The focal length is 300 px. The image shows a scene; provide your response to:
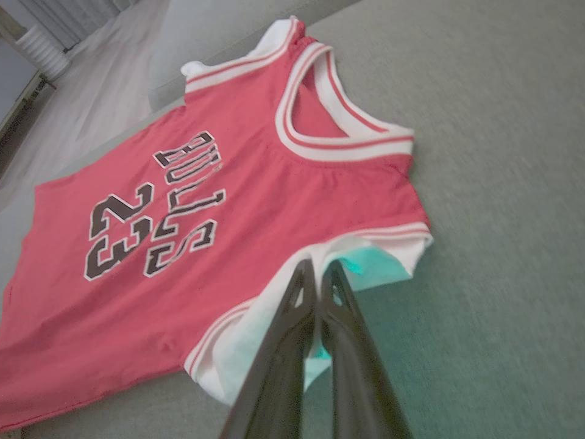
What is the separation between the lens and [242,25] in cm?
57.6

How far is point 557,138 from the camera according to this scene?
6.61 inches

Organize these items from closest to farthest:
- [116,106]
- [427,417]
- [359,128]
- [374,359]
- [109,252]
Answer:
[374,359] < [427,417] < [359,128] < [109,252] < [116,106]

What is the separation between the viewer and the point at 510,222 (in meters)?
0.158

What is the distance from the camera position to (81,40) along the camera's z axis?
11.340 feet

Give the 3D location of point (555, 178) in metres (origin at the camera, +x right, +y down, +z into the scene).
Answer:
(0.147, -0.023, 0.158)

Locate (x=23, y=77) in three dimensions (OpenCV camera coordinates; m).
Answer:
(-2.113, -1.118, 2.503)

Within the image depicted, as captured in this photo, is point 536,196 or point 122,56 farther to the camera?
point 122,56

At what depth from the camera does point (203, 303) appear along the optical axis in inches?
8.27

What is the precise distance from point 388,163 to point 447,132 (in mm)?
47

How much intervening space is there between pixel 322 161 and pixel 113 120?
178.7 cm

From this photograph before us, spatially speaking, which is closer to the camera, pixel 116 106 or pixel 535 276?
pixel 535 276

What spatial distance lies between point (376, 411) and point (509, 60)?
263 mm

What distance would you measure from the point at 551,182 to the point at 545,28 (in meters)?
0.142

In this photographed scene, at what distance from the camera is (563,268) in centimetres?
13.7

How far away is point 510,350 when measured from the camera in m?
0.133

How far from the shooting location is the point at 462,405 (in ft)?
0.437

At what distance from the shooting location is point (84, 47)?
10.326 feet

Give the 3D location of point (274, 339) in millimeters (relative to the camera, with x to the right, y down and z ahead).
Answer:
(-4, 29, 70)

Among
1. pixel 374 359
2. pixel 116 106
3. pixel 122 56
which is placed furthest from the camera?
pixel 122 56

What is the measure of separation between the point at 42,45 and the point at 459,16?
3712mm

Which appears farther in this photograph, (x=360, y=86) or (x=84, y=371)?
(x=360, y=86)

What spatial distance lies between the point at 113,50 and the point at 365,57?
290.4 cm
